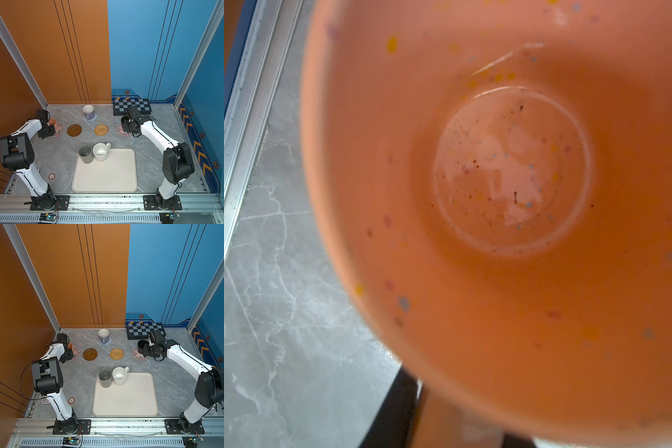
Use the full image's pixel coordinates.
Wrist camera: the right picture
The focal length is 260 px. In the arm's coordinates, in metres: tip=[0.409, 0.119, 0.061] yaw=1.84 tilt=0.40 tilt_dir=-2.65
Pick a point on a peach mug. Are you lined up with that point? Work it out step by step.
Peach mug: at (525, 198)
Spot straight below the gripper: (452, 316)
Gap right in the image ≈ 0.036 m
Gap up in the image ≈ 0.060 m
Image right, in the arm's axes = (cos(yaw), sin(yaw)) = (cos(1.84), sin(1.84)) = (-0.266, 0.964)
Image up, in the arm's axes = (-sin(yaw), cos(yaw)) = (-0.964, -0.266)
Move = gap right · image right + gap up · image up = 0.036 · (-0.266, 0.964) + 0.060 · (-0.964, -0.266) = (-0.067, 0.019) m
Goal = tip + move = (0.409, 0.119) + (-0.067, 0.019) = (0.342, 0.138) m
Length of the move = √((-0.067)² + 0.019²) = 0.070 m
Lined up (within 0.02 m)? 0.070 ≥ 0.02, so no
